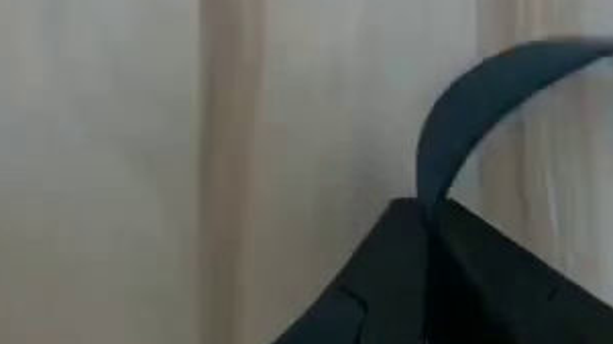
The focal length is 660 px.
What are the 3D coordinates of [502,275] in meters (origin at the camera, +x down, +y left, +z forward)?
(0.012, -0.023, 0.076)

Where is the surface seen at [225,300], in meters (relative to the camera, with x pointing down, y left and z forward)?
(0.020, 0.013, 0.110)

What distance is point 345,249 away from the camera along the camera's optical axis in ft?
0.37

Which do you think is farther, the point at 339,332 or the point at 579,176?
the point at 579,176

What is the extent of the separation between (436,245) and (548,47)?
49 millimetres

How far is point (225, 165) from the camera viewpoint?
0.358 ft

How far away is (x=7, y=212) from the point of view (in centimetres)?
10.5

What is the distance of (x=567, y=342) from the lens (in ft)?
0.20

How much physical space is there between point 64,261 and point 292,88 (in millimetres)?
45

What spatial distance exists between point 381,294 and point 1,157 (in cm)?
6.5

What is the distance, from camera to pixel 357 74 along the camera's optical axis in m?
0.11

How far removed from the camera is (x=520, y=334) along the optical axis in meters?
0.06

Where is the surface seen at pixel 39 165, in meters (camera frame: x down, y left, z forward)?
(-0.001, 0.041, 0.106)

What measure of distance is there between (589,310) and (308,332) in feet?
0.10

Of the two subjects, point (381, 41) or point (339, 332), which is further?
point (381, 41)

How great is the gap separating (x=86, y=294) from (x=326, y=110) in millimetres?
47

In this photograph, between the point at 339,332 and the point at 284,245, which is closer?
the point at 339,332

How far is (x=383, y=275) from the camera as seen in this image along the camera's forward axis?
7.8 centimetres

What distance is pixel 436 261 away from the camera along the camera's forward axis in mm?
88

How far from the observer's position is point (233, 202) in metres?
0.11
